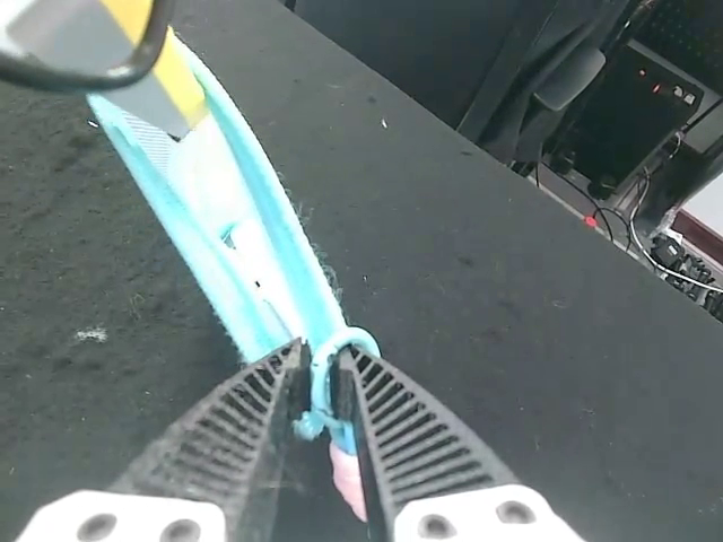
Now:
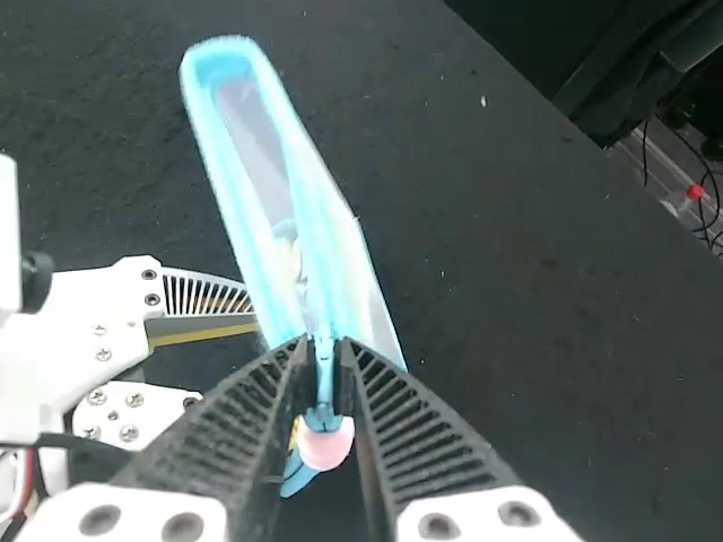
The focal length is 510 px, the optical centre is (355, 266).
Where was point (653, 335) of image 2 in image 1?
[573, 319]
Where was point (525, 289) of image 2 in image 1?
[447, 287]
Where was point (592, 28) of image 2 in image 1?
[474, 70]
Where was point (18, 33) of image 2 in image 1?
out of view
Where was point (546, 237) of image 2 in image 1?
[459, 238]
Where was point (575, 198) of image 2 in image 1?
[481, 202]
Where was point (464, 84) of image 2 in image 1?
[365, 110]
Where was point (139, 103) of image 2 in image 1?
[29, 135]
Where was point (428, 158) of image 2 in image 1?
[338, 175]
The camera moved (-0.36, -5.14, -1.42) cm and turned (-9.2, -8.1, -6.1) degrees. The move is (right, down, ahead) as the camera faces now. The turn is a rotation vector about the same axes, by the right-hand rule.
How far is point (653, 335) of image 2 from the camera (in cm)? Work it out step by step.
Same point in image 1: (573, 319)
Lens distortion: small
With the camera's turn undone = (573, 319) rotated by (9.2, 8.1, 6.1) degrees = (659, 266)
Parallax in y = 266 - 335 = -69 px
Pixels from centre = 266 - 266 = 0 px
Depth = (focal length * move down - pixels from centre * move ahead) / parallax = (510 * (-5.14) - 0 * (-1.42)) / (-69) = (-2621.4 - 0) / (-69) = -2621.4 / (-69) = 38.0 cm
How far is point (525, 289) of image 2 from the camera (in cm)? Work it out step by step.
Same point in image 1: (447, 287)
Lens distortion: small
With the camera's turn undone = (447, 287) rotated by (9.2, 8.1, 6.1) degrees = (526, 218)
Parallax in y = 218 - 289 = -71 px
Pixels from centre = 218 - 266 = -48 px
Depth = (focal length * move down - pixels from centre * move ahead) / parallax = (510 * (-5.14) - (-48) * (-1.42)) / (-71) = (-2621.4 - 68.16) / (-71) = -2689.56 / (-71) = 37.9 cm
